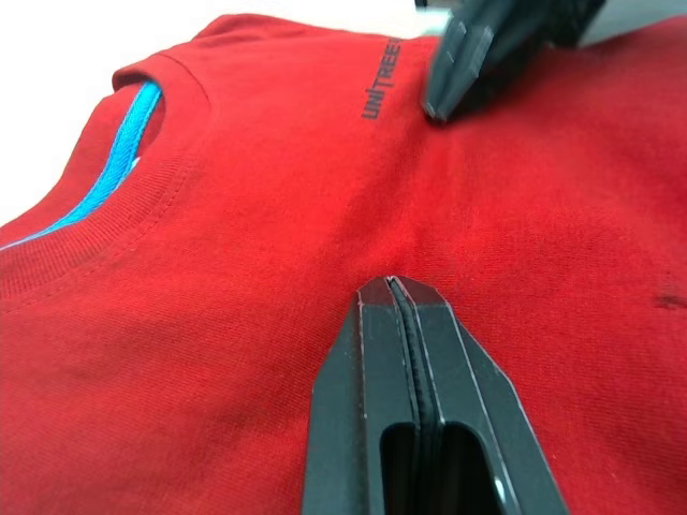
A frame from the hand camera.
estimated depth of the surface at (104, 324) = 94 millimetres
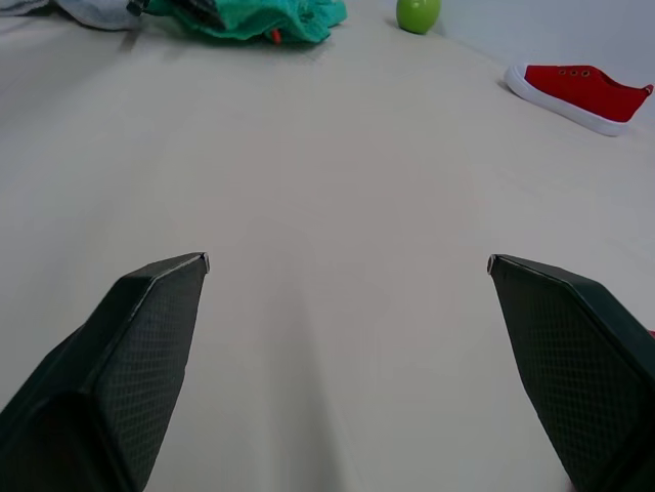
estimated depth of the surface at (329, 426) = 154 millimetres
